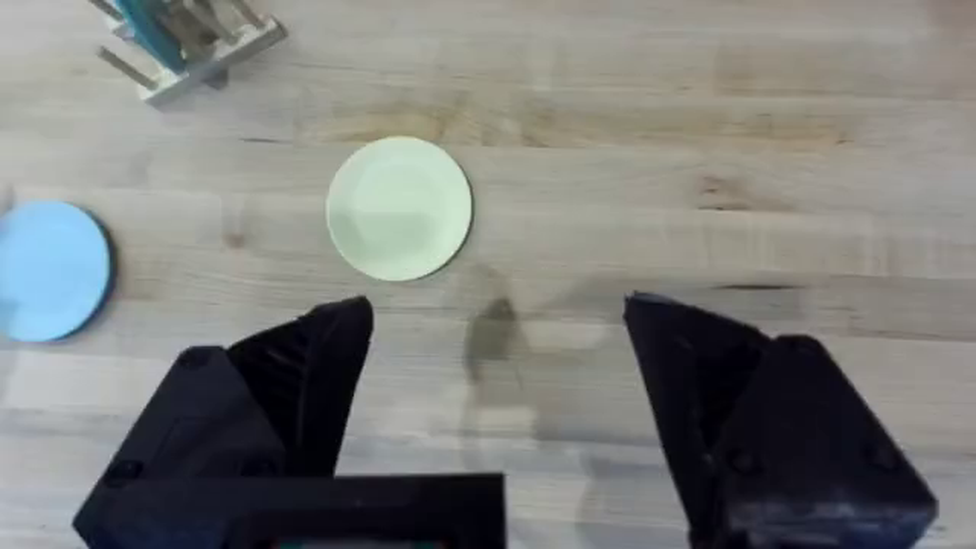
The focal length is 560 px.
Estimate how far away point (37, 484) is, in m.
0.439
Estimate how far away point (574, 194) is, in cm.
43.3
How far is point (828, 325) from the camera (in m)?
0.409
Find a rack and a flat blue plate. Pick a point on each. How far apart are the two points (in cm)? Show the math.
Rack: pixel (182, 37), depth: about 41.8 cm
Flat blue plate: pixel (49, 267), depth: about 45.2 cm
Gap across the image: about 21.5 cm
Depth gap = 45.2 - 41.8 = 3.4 cm
Distance = sqrt(gap across the image^2 + depth gap^2) = sqrt(21.5^2 + 3.4^2) = 21.8 cm
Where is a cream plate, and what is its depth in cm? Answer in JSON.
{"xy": [398, 206], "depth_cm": 43.6}
